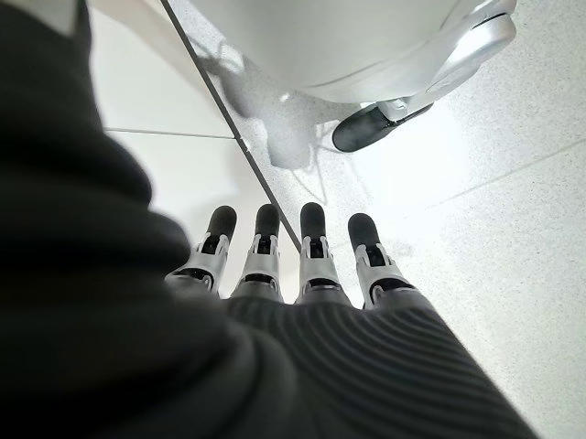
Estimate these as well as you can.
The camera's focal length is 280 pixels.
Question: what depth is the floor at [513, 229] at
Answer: 52.9 cm

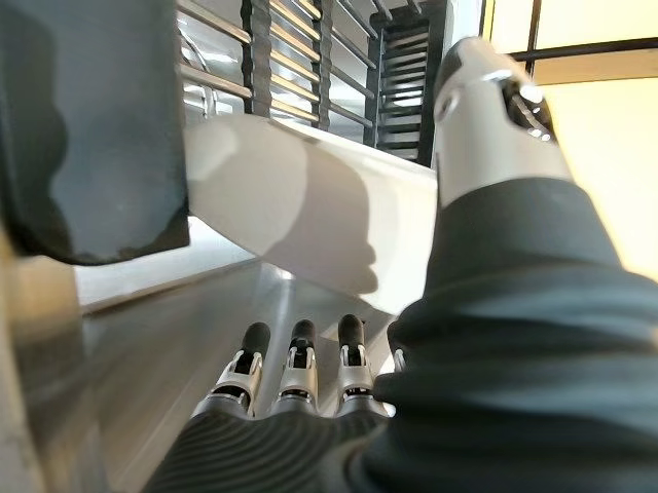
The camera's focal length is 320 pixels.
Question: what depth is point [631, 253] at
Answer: 40.0 cm

